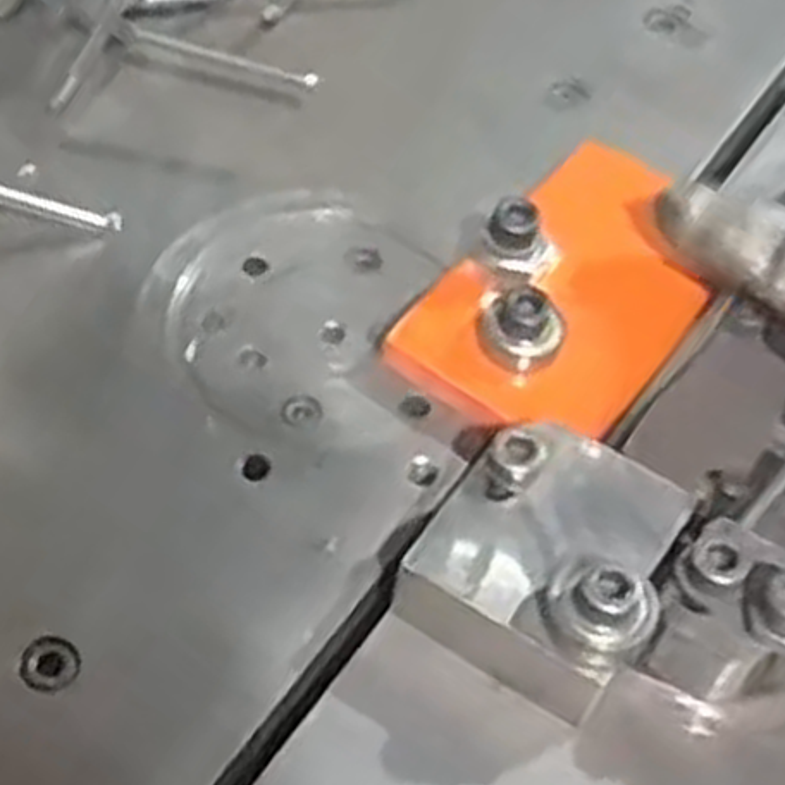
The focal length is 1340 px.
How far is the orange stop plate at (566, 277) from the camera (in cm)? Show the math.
Endpoints: (666, 175), (443, 400)
Real size ~ 10.7 cm
Apparent size = sqrt((666 - 443)**2 + (400 - 175)**2) = 317 px
Depth = focal length * real size / apparent size = 1340 * 10.7 / 317 = 45.2 cm
